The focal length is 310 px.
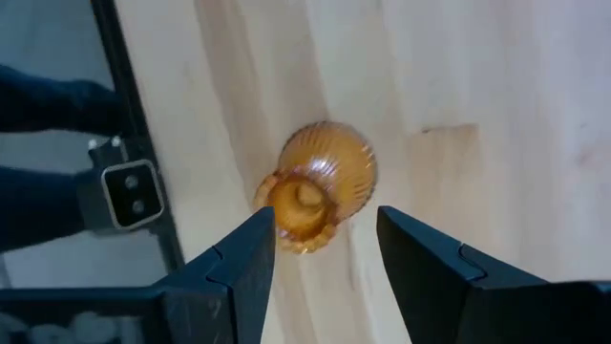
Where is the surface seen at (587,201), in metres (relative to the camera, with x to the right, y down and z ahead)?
(0.170, 0.019, 0.184)

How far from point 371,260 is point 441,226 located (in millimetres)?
53

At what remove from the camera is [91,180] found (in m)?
0.197

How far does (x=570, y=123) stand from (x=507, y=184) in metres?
0.048

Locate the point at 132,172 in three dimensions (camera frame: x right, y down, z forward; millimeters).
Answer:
(-120, 2, 216)

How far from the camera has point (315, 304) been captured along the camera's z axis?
0.236m

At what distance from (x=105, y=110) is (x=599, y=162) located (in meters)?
0.341

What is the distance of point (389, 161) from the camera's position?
0.675 ft

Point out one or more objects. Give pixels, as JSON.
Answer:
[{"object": "amber glass candle stick holder", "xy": [325, 172]}]

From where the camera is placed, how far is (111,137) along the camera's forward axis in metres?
0.248

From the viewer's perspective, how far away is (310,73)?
208 millimetres

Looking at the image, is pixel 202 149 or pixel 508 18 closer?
pixel 508 18

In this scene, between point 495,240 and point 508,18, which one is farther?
point 495,240

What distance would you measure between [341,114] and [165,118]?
13.4cm

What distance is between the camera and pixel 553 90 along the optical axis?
179mm

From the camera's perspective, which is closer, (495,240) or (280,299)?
(495,240)

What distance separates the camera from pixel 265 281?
8.8 centimetres

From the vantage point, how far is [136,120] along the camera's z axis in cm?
24.2
